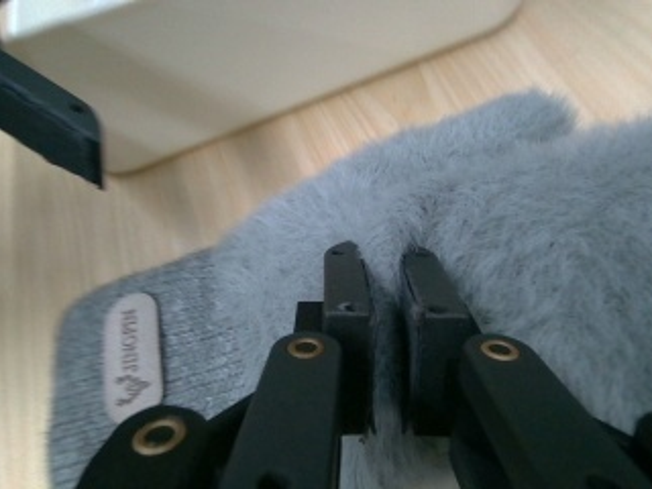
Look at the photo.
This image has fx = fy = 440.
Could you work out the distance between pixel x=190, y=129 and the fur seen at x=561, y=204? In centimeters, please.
17.4 cm
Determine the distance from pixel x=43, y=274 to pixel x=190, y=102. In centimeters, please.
11.8 cm
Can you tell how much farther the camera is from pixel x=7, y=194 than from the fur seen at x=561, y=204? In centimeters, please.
11.9 cm
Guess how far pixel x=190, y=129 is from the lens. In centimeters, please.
22.6 cm
